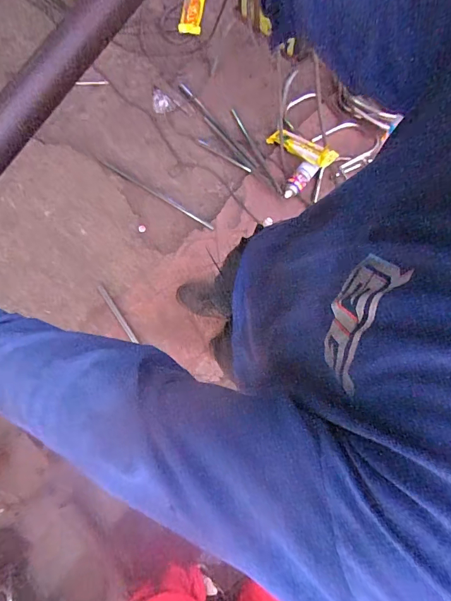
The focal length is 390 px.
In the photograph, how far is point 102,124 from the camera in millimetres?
1571

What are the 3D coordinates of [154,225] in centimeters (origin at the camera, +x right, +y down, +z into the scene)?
(-26.2, -27.4, 145.4)

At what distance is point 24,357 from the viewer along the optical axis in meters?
0.297

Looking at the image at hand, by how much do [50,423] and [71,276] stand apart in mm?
1269

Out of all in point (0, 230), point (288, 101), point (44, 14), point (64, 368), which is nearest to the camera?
point (64, 368)

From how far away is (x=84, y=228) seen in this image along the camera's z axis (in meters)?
1.436

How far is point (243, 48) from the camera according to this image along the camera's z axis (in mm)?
1607

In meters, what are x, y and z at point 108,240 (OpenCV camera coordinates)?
(-0.424, -0.218, 1.431)

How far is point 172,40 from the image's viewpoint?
1706 millimetres

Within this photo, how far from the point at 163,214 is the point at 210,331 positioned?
1.568 feet

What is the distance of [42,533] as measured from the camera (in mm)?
1169

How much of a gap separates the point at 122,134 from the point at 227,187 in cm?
48.4

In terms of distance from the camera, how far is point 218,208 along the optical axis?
4.846 feet

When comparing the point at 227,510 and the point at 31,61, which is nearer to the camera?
the point at 227,510

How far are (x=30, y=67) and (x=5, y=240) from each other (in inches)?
38.77

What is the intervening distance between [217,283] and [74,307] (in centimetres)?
57.6

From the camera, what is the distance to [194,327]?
4.403ft

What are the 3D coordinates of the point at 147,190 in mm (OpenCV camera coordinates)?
(-296, -416, 1501)

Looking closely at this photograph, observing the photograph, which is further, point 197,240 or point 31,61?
point 31,61

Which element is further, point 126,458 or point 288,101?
point 288,101

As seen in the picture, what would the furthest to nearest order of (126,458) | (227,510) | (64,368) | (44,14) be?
(44,14) > (64,368) > (126,458) > (227,510)

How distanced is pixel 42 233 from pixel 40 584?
3.756 ft

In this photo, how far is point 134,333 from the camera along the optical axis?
1.359 m
